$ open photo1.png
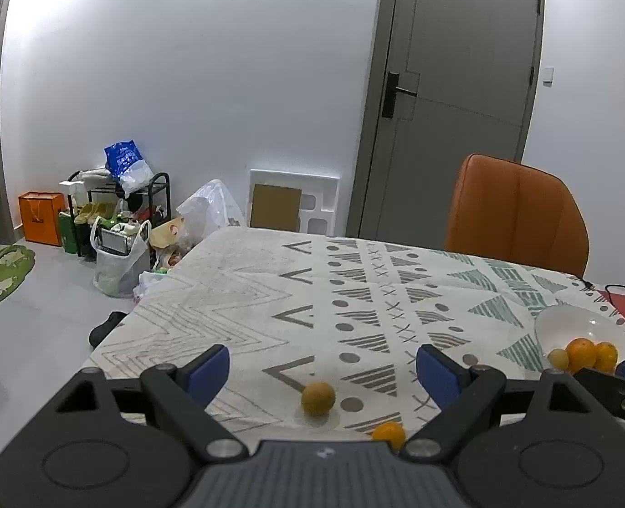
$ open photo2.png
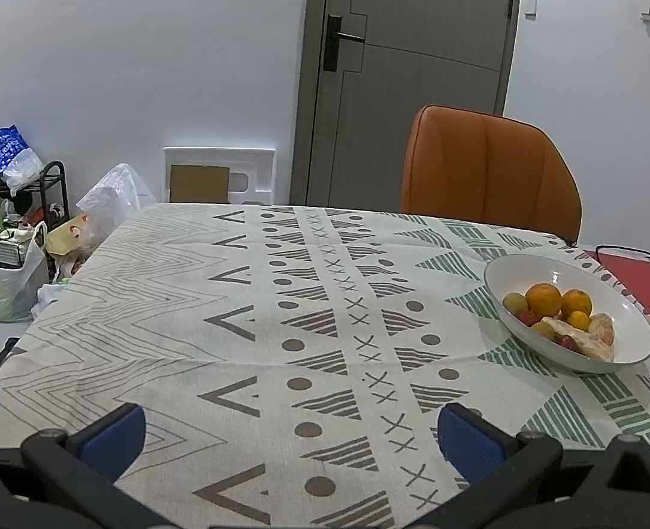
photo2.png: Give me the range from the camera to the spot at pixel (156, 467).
230 millimeters
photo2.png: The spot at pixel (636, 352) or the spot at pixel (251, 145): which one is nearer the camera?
The spot at pixel (636, 352)
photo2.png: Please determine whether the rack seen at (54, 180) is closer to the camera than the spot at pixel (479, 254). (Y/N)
N
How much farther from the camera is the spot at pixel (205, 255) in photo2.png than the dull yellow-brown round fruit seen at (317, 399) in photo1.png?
252 millimeters
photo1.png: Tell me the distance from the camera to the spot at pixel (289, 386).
258 millimeters
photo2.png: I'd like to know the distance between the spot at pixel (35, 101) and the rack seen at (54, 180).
375 millimeters
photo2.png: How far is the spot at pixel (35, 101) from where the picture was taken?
1522 millimeters
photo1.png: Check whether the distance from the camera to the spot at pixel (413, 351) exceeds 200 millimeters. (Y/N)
Y
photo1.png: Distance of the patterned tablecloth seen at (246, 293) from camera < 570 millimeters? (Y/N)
Y
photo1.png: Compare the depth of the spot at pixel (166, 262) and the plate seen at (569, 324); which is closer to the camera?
The plate seen at (569, 324)
